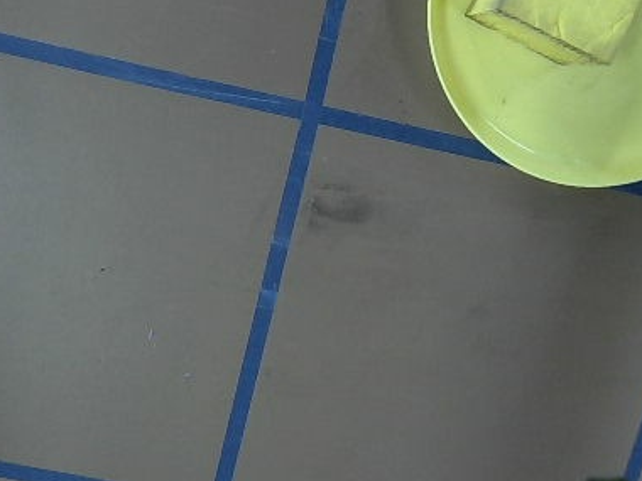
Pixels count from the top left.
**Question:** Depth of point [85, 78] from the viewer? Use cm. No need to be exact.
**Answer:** 40 cm.

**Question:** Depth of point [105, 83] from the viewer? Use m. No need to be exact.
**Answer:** 0.40 m.

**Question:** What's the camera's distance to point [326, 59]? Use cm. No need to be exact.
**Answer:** 41 cm.

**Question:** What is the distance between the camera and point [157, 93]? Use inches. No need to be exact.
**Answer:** 16 in.

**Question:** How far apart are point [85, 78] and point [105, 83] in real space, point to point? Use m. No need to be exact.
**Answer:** 0.01 m.

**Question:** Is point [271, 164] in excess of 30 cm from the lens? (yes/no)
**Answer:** Yes.

